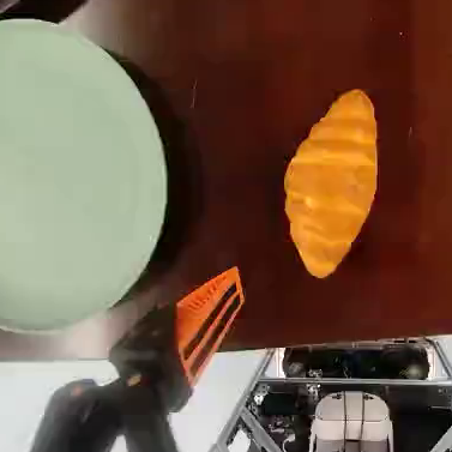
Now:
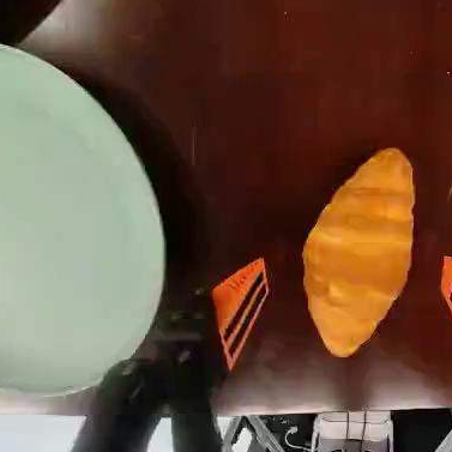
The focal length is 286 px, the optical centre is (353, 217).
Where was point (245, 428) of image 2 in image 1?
[240, 430]
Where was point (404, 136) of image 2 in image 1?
[368, 87]
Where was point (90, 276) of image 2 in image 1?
[100, 215]
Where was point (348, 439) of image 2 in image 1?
[346, 439]
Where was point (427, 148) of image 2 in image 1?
[389, 96]
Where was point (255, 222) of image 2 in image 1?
[246, 165]
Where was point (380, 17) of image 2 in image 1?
out of view
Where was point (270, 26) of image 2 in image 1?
[258, 4]
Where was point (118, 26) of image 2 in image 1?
[136, 9]
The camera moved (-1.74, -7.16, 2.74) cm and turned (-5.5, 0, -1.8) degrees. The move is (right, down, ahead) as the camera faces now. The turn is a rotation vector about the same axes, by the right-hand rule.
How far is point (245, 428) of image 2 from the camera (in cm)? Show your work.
Same point in image 1: (240, 430)
Lens distortion: small
Corrected for the turn = (240, 430) rotated by (5.5, 0, 1.8) degrees = (241, 387)
Parallax in y = 387 - 428 = -41 px
Pixels from centre = 387 - 217 = 170 px
Depth = (focal length * move down - pixels from centre * move ahead) / parallax = (286 * (-7.16) - 170 * 2.74) / (-41) = (-2047.76 - 465.8) / (-41) = -2513.56 / (-41) = 61.3 cm
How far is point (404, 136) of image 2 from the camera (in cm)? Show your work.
Same point in image 1: (368, 87)
Lens distortion: small
Corrected for the turn = (368, 87) rotated by (5.5, 0, 1.8) degrees = (373, 53)
Parallax in y = 53 - 136 = -83 px
Pixels from centre = 53 - 217 = -164 px
Depth = (focal length * move down - pixels from centre * move ahead) / parallax = (286 * (-7.16) - (-164) * 2.74) / (-83) = (-2047.76 - (-449.36)) / (-83) = -1598.4 / (-83) = 19.3 cm
